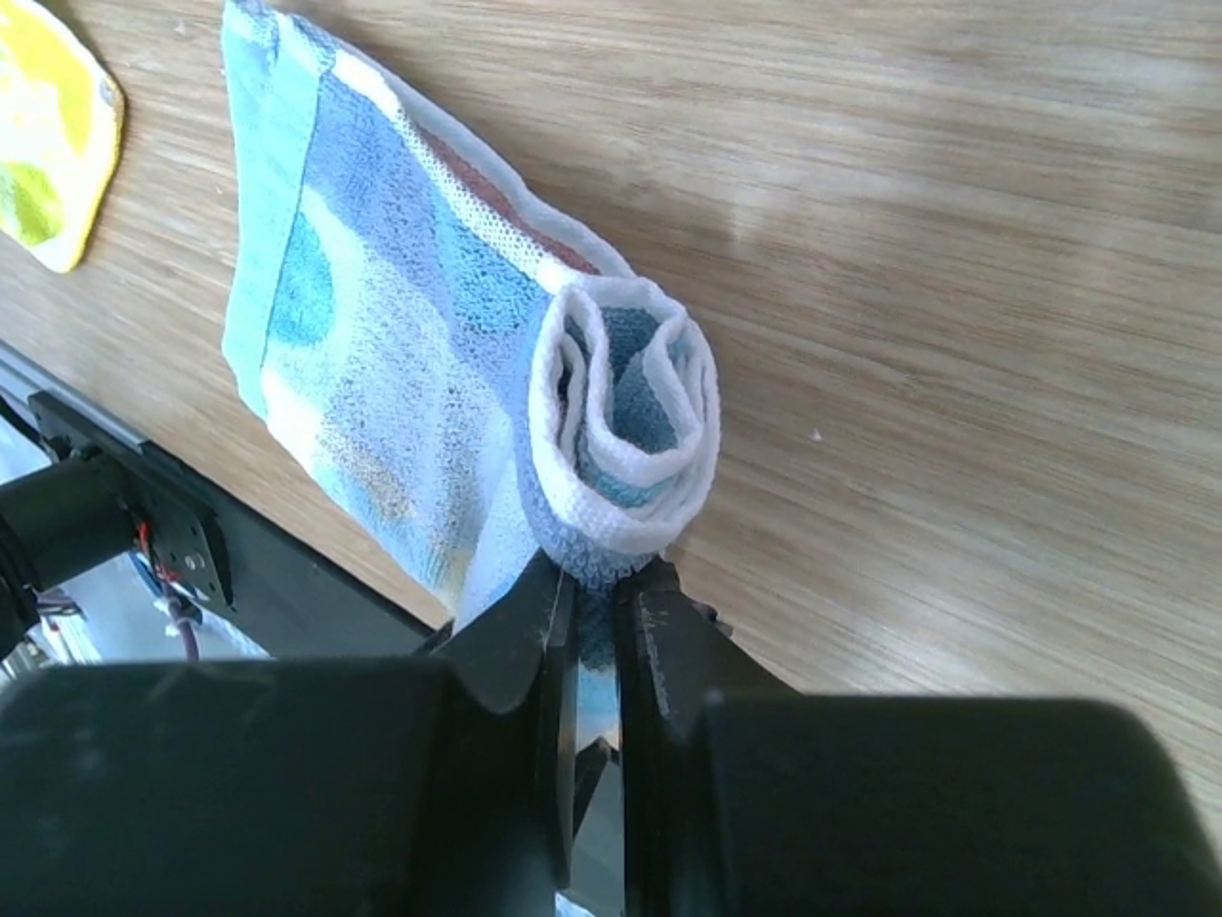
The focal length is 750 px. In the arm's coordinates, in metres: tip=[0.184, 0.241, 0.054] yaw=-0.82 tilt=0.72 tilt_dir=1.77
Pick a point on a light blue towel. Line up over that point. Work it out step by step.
Light blue towel: pixel (493, 392)
Going straight down, the gripper lands at: (710, 462)
Gap right in the image ≈ -0.042 m
Gap up in the image ≈ 0.016 m
Image right, in the arm's axes = (cos(yaw), sin(yaw)) = (cos(-0.82), sin(-0.82)) = (0.682, -0.731)
Image up, in the arm's axes = (-sin(yaw), cos(yaw)) = (0.731, 0.682)
Move = gap right × image right + gap up × image up = -0.042 × (0.682, -0.731) + 0.016 × (0.731, 0.682) = (-0.017, 0.042) m
Goal = tip + move = (0.184, 0.241) + (-0.017, 0.042) = (0.167, 0.283) m
Distance to move = √((-0.017)² + 0.042²) = 0.045 m
Lined up before the move (within 0.02 m)? 0.045 ≥ 0.02, so no
